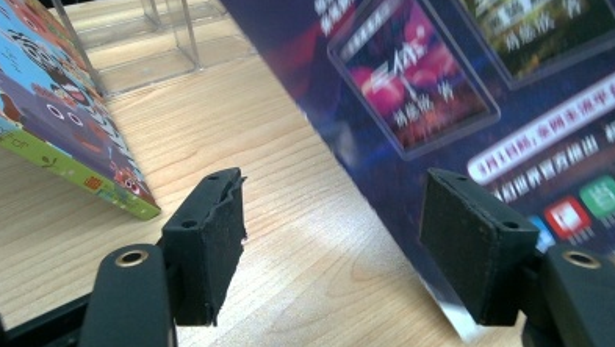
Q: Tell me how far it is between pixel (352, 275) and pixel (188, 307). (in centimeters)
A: roughly 11.3 cm
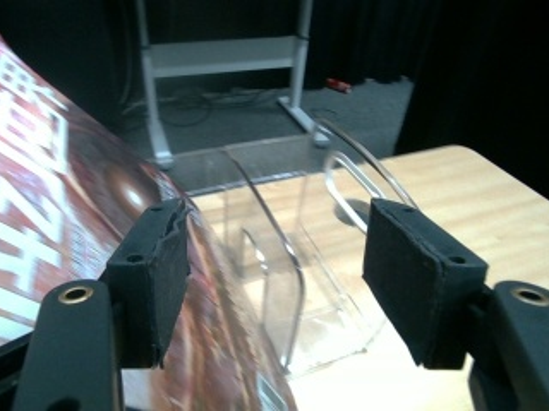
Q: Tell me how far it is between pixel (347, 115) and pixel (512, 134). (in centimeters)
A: roughly 86.1 cm
